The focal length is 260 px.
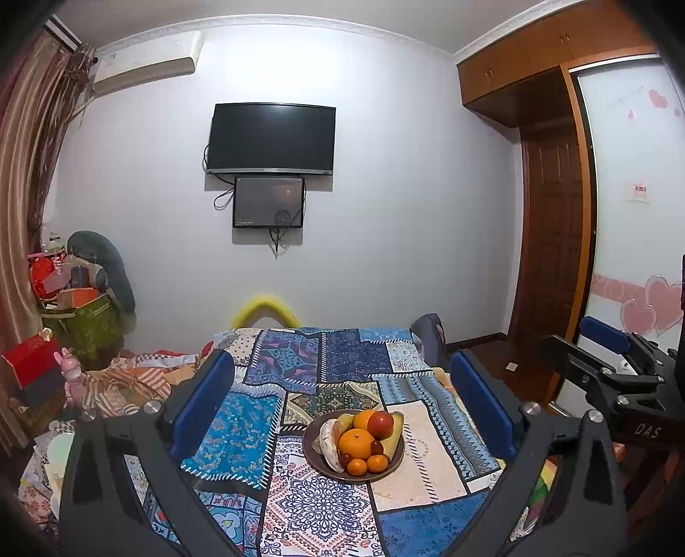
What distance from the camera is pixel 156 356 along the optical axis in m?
0.820

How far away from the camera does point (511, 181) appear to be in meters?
1.919

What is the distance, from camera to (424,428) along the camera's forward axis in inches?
19.07

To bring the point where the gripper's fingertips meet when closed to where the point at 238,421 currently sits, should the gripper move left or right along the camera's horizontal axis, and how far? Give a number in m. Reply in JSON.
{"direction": "left", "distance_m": 0.211}

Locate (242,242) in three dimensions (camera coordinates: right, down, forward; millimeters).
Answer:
(-585, -197, 1437)

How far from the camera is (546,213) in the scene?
1.669 m

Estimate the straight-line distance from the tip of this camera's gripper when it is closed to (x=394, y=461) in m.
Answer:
0.404

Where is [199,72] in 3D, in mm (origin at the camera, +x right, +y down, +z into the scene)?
(-929, -1316, 1125)

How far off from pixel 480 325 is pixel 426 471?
2047 millimetres

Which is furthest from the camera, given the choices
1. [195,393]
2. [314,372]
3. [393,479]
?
[314,372]

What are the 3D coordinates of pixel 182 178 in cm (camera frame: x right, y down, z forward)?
(-94.4, -57.4, 126.2)

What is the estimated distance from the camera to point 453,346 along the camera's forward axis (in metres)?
2.026

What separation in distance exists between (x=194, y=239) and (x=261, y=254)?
0.424 m

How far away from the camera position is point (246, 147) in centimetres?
127.5

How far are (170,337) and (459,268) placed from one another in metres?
2.107

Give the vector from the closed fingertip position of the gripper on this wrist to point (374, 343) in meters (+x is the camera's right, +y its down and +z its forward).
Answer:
(0.103, 0.184, 0.710)

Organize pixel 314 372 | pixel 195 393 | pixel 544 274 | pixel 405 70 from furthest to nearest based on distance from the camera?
pixel 544 274
pixel 405 70
pixel 314 372
pixel 195 393

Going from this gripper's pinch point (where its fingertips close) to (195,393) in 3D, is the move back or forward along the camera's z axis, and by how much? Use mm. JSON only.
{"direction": "back", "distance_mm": 48}

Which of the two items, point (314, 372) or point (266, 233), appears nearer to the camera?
point (314, 372)

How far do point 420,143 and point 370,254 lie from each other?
2.830 ft

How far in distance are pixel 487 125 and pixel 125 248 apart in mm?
2876

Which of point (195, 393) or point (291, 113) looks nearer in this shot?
point (195, 393)

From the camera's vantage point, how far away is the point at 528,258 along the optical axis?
6.217ft

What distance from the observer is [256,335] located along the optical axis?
31.19 inches

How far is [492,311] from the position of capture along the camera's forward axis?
2.111m

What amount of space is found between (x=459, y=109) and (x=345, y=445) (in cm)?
224.9

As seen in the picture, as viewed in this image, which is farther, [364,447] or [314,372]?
[314,372]
